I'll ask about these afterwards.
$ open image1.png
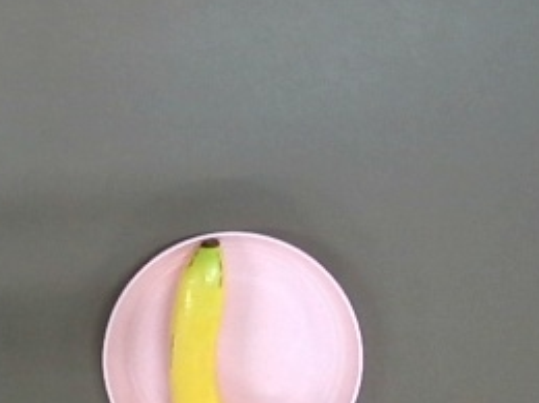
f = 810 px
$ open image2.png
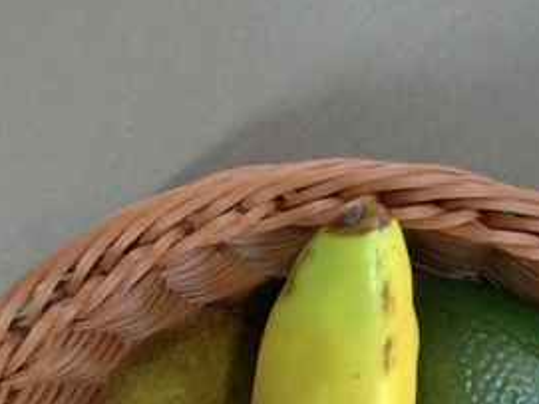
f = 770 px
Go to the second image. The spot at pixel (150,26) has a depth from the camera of 10 inches.
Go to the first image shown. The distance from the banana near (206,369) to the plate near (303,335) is 3 inches.
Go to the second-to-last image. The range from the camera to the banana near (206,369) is 24 inches.
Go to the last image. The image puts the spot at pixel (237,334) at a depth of 8 inches.
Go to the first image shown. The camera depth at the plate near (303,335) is 25 inches.
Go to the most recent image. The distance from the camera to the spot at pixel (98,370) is 9 inches.
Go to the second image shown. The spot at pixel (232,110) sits 10 inches from the camera.
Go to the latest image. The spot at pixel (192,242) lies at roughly 7 inches from the camera.
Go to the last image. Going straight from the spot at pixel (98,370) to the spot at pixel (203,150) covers 3 inches.
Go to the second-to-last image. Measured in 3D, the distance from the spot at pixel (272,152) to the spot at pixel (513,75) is 8 inches.
